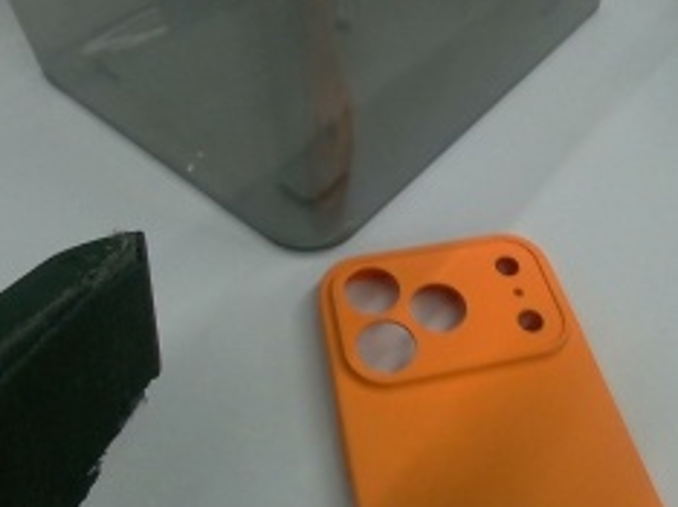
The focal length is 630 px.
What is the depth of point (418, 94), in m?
0.20
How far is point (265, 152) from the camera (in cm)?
17.8
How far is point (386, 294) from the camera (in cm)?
19.2
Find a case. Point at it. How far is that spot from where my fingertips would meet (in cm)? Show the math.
Where the fingertips would meet: pixel (462, 250), depth ≈ 11.2 cm
Case: pixel (485, 424), depth ≈ 16.3 cm
Forward = object depth − fingertip depth = 16.3 − 11.2 = 5.1 cm
Right of the fingertips ≈ 1.1 cm
Down from the fingertips ≈ 4.8 cm
Straight-line distance = √(forward² + right² + down²) = √(5.1² + 1.1² + 4.8²) = 7.1 cm
